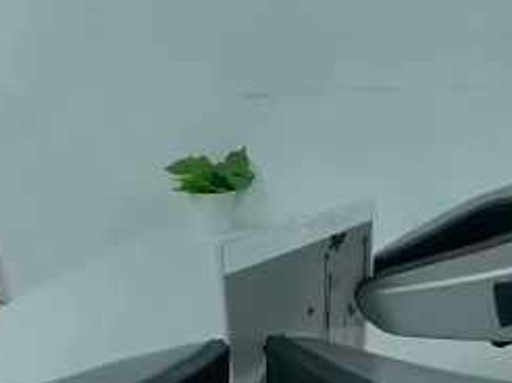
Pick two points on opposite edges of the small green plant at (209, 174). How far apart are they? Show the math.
True span: about 16.2 cm
Endpoints: (177, 179), (251, 168)
Span in the image = sqrt((251 - 177)^2 + (179 - 168)^2) = 75 px
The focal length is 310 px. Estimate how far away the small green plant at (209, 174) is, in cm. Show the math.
Depth = focal length * true span / span in the image = 310 * 16.2 / 75 = 67.0 cm
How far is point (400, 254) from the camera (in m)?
0.14
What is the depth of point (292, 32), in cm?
63.2
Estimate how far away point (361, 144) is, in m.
0.64
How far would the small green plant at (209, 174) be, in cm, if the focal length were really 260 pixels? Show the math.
Depth = focal length * true span / span in the image = 260 * 16.2 / 75 = 56.2 cm
